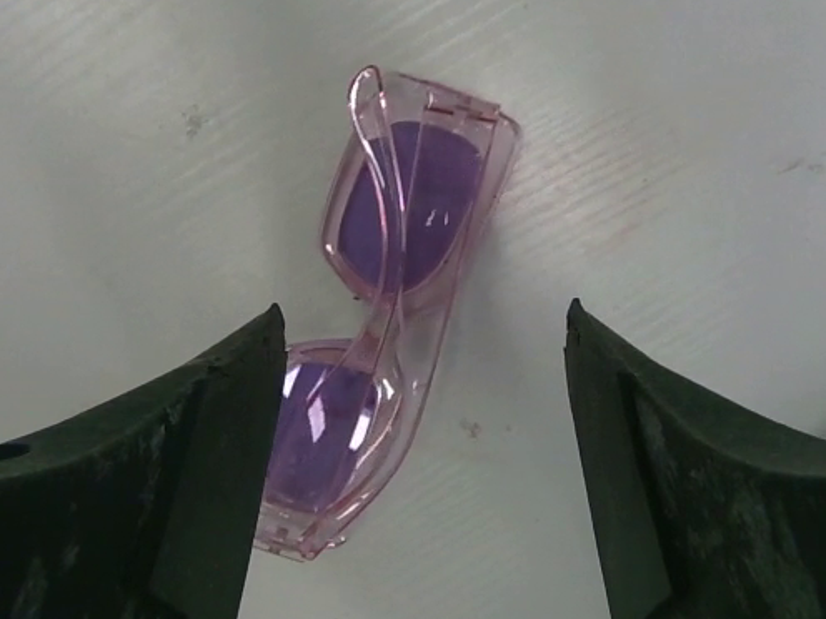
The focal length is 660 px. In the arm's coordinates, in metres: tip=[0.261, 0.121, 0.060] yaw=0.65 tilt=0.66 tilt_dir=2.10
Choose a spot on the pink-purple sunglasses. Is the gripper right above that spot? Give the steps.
Pink-purple sunglasses: at (388, 305)
Where the gripper would land: (416, 275)
Error right in the picture ≈ -0.008 m
Error up in the picture ≈ -0.009 m
Picture right, in the arm's axes = (cos(yaw), sin(yaw)) = (cos(0.65), sin(0.65)) = (0.796, 0.605)
Picture up, in the arm's axes = (-sin(yaw), cos(yaw)) = (-0.605, 0.796)
Move = error right * picture right + error up * picture up = -0.008 * (0.796, 0.605) + (-0.009) * (-0.605, 0.796) = (-0.001, -0.012) m
New position = tip + move = (0.261, 0.121) + (-0.001, -0.012) = (0.260, 0.109) m
Distance to move = sqrt((-0.001)^2 + (-0.012)^2) = 0.012 m
Lined up (within 0.02 m)? 0.012 < 0.02, so yes
